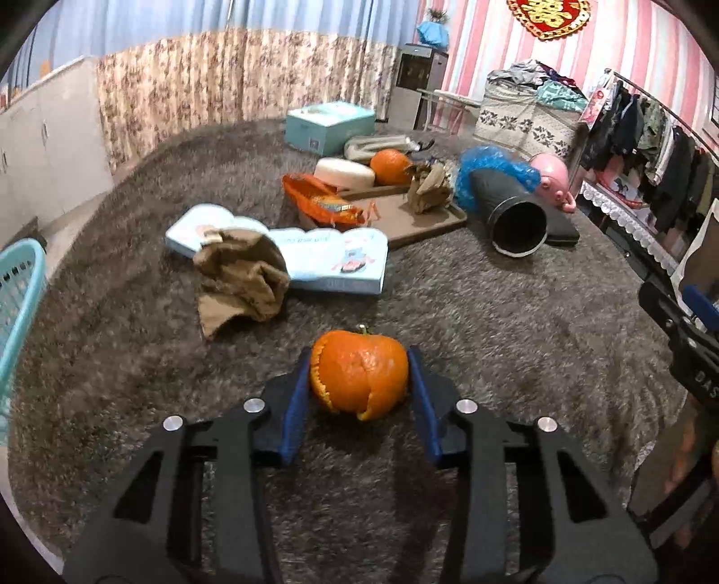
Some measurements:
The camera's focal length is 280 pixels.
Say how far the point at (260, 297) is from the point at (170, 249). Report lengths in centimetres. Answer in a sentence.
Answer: Between the point at (260, 297) and the point at (170, 249), the distance is 10.3 cm.
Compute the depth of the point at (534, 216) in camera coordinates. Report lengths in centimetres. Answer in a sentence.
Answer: The depth of the point at (534, 216) is 19.9 cm.
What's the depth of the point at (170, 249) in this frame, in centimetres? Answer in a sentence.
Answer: The point at (170, 249) appears at a camera distance of 16.7 cm.
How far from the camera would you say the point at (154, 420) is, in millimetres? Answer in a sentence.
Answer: Measured from the camera, the point at (154, 420) is 92 mm away.
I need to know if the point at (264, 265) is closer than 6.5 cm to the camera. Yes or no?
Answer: no
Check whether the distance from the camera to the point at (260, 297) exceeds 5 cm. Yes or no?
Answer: yes
